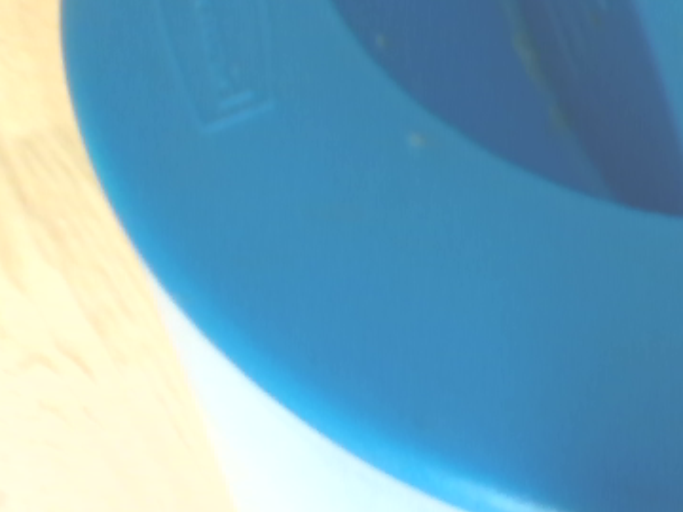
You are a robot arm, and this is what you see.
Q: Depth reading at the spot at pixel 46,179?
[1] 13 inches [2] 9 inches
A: [1]
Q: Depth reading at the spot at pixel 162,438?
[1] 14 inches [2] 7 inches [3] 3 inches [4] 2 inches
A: [1]
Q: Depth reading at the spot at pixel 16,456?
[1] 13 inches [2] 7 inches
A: [1]
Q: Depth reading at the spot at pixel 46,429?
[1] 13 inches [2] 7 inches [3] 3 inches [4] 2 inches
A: [1]
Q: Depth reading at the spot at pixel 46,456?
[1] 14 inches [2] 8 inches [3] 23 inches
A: [1]
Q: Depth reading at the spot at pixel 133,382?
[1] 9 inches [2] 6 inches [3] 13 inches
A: [3]
